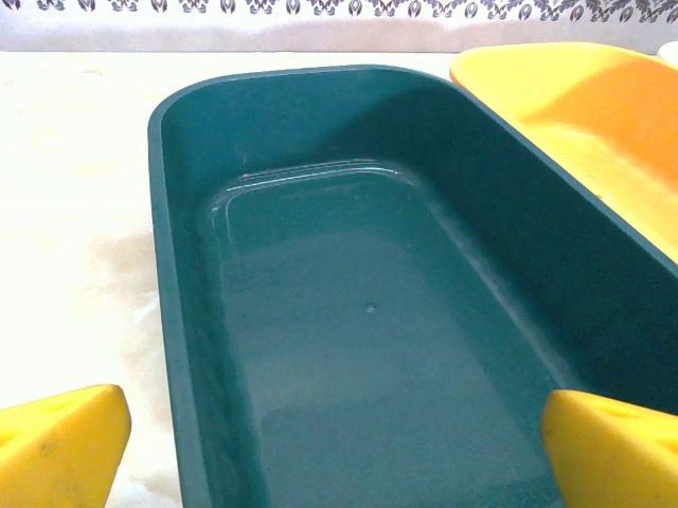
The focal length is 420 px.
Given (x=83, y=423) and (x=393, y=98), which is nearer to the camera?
(x=83, y=423)

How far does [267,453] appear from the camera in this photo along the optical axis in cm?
14.8

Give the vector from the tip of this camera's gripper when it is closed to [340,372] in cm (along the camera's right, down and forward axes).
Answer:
(0.3, 1.4, 8.1)

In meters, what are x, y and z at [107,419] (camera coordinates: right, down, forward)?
(-0.048, 0.034, 0.088)

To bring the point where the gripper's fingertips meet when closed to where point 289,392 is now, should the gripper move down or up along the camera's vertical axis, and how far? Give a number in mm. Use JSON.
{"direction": "down", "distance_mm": 20}

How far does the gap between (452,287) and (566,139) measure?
19.4cm

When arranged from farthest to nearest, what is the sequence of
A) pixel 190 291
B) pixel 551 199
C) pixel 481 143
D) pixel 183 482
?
pixel 481 143, pixel 551 199, pixel 190 291, pixel 183 482

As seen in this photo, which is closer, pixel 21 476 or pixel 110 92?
pixel 21 476

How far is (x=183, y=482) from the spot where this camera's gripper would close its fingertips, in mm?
35

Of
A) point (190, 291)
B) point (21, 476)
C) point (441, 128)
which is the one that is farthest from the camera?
point (441, 128)

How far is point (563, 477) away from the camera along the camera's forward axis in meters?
0.088

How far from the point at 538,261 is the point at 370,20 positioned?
0.325m

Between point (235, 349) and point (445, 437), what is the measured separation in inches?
3.56

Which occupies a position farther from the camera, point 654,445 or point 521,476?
point 521,476

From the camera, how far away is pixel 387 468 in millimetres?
149

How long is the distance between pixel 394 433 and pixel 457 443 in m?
0.024

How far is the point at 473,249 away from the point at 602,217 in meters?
0.073

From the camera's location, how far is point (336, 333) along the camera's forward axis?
18.7cm

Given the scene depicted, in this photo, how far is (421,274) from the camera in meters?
0.214

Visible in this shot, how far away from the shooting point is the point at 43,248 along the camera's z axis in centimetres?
21.5

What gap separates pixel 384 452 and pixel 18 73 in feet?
1.353

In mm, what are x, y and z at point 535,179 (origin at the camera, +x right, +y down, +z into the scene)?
(91, -35, 186)

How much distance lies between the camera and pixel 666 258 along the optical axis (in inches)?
5.64

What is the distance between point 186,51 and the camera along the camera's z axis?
0.398 meters

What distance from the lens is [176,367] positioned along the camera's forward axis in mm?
103

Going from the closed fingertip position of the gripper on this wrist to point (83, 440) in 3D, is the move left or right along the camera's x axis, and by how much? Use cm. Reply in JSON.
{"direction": "left", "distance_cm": 4.9}

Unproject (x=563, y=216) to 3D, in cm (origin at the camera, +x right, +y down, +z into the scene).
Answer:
(9.8, -1.7, 17.5)
